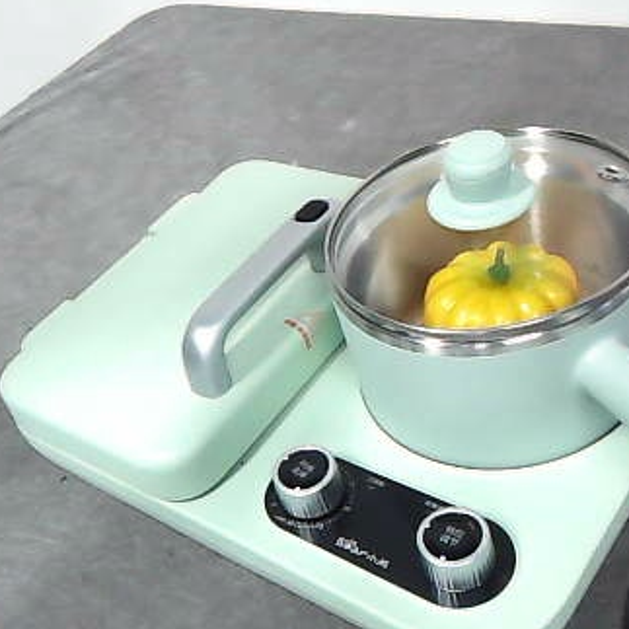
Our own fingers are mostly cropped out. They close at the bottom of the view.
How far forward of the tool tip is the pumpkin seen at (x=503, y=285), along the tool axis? Still 33.1 centimeters.
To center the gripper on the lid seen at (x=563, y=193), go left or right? Should be right.
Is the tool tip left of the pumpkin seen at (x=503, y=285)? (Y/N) Y.
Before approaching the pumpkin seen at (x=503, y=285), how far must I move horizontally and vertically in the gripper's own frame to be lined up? Go 10.2 centimeters right and 2.9 centimeters down.
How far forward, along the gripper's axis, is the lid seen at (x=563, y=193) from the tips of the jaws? Still 34.2 centimeters.
